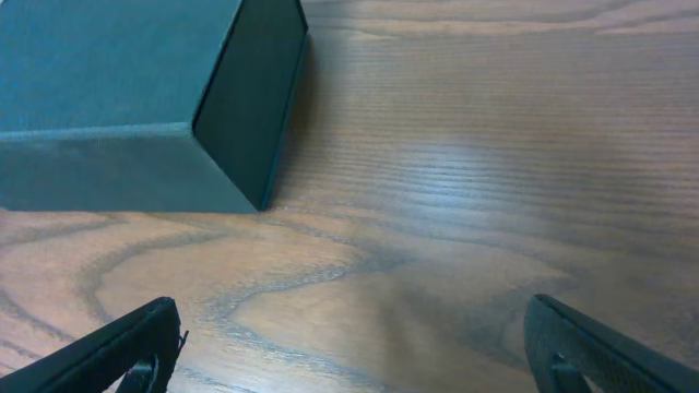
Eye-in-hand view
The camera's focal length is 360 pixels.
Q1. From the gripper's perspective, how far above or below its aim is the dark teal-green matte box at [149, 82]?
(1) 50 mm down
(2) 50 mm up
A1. 2

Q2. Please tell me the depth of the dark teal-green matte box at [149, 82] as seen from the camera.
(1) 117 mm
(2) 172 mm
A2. 2

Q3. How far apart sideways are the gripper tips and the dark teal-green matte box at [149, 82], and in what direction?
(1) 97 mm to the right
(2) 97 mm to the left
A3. 2

